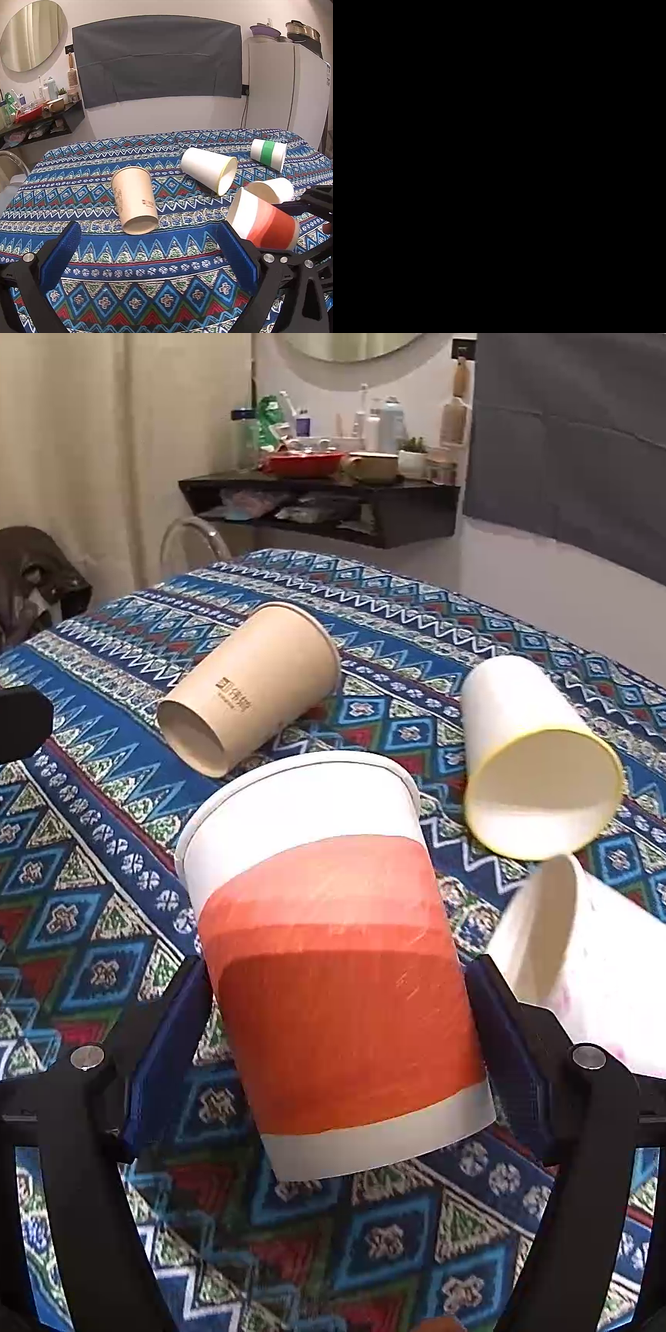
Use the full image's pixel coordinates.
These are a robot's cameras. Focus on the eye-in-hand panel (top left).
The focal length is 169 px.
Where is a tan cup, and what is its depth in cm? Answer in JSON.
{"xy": [135, 199], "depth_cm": 22.3}
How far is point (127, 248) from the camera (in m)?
0.221
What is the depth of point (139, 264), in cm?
19.9
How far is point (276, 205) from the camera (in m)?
0.166
